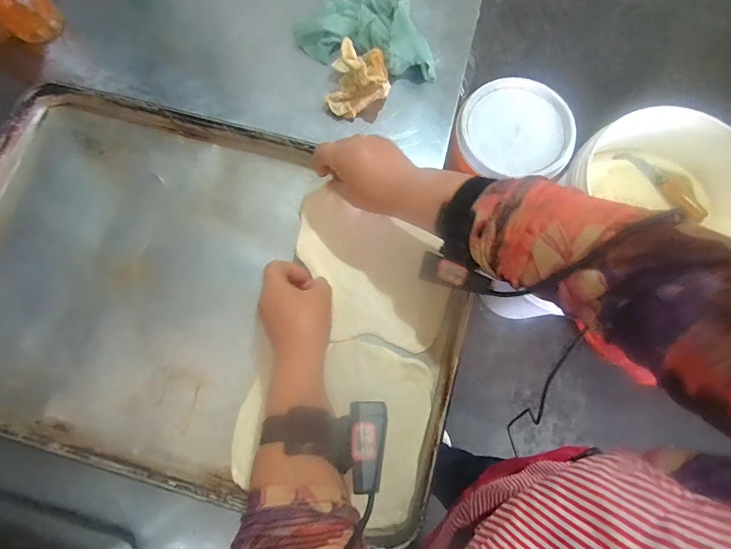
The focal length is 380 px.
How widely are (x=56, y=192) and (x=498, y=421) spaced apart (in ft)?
4.016

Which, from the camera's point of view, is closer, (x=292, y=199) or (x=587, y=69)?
(x=292, y=199)

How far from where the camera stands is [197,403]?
418mm

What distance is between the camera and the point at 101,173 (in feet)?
1.562

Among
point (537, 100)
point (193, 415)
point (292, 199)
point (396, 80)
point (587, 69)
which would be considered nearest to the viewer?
point (193, 415)

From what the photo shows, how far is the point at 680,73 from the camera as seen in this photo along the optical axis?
144.5 cm

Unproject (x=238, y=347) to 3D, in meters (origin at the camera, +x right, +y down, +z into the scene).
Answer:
(-0.145, 0.084, 0.429)

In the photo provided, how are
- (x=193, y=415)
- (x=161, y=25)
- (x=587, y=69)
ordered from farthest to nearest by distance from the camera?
(x=587, y=69), (x=161, y=25), (x=193, y=415)

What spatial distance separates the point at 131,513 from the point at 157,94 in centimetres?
53.3

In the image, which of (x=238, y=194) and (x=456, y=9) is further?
(x=456, y=9)

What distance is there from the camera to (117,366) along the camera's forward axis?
0.429 meters

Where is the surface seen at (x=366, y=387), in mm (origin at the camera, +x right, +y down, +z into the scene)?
(1, 126, 416)

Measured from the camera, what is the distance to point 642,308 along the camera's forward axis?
0.247 meters

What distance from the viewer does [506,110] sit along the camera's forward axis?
41.31 inches

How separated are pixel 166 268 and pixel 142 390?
5.60 inches

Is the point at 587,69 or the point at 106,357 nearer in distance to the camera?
the point at 106,357

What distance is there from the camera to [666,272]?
0.759ft

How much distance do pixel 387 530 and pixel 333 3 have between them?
66.7cm

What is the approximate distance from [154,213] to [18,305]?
18.7cm

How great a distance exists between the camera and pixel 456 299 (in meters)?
0.440

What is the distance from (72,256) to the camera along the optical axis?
0.450 meters

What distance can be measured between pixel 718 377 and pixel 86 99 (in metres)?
0.691

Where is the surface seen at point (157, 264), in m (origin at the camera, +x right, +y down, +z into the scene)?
(-0.250, -0.012, 0.451)
